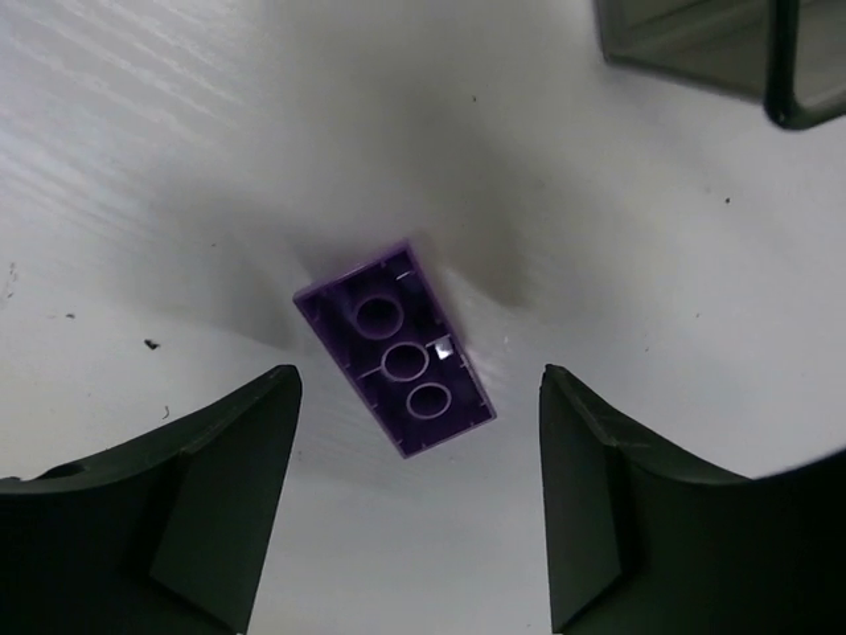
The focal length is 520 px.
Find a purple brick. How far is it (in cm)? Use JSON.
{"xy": [394, 347], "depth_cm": 13.9}
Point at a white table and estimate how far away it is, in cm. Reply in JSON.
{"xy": [160, 159], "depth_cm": 12.6}
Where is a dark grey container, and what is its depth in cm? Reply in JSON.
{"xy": [674, 45], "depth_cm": 12.9}
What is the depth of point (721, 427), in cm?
20.7
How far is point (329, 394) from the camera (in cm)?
16.9
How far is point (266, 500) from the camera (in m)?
0.12
